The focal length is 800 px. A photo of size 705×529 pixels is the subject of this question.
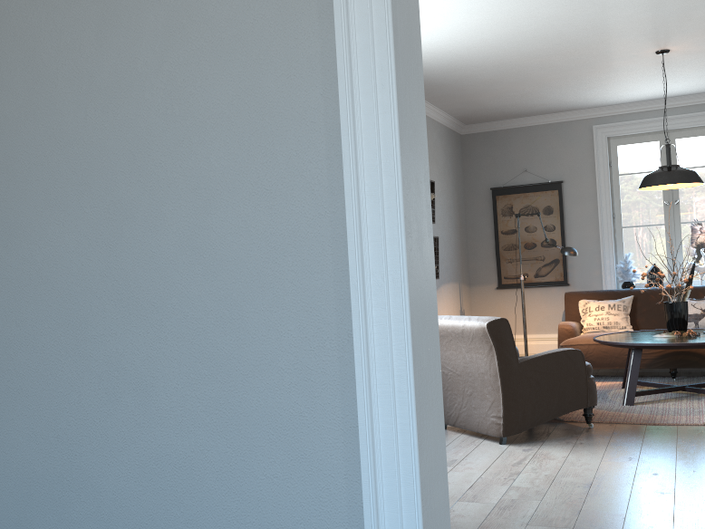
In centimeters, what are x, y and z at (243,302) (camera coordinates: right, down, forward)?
(-28, 10, 203)

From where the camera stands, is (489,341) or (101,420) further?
(489,341)

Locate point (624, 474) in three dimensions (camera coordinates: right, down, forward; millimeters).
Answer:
(1404, 1083, 4178)

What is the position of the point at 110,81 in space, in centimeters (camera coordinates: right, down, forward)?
(-66, -50, 218)

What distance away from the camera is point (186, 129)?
2.09 m

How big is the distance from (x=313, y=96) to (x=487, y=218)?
24.0ft

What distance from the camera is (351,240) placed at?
1.87m

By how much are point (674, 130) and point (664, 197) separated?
2.26 feet

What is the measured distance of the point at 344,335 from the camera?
1.92 m

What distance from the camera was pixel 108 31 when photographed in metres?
2.18

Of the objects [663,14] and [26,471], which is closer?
[26,471]

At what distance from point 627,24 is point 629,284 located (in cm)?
345

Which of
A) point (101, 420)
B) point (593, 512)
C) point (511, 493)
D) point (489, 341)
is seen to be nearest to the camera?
point (101, 420)

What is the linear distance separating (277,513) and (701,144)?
24.8 ft

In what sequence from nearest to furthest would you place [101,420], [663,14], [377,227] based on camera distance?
[377,227] < [101,420] < [663,14]

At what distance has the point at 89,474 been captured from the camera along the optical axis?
222cm

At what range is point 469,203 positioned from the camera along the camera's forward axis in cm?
917

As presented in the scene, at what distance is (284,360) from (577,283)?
7.22 m

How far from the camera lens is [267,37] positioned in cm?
200

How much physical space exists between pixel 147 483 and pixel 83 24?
127cm

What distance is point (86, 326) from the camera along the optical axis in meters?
2.22

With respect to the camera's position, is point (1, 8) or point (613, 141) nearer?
point (1, 8)

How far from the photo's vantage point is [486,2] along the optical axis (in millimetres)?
4974
